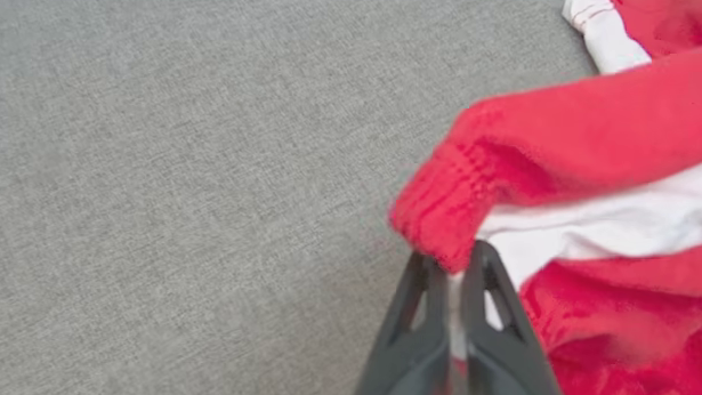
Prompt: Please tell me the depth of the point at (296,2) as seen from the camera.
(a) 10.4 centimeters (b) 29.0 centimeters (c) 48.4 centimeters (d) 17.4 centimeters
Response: (b)

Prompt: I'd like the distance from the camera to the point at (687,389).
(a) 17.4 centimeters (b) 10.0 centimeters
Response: (a)

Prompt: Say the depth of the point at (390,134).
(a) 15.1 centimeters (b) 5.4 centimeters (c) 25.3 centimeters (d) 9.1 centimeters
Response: (c)

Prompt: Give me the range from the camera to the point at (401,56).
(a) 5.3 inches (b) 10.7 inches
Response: (b)

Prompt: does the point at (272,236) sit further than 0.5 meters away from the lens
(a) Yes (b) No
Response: (b)

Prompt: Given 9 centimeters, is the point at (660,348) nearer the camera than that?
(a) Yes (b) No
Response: (b)

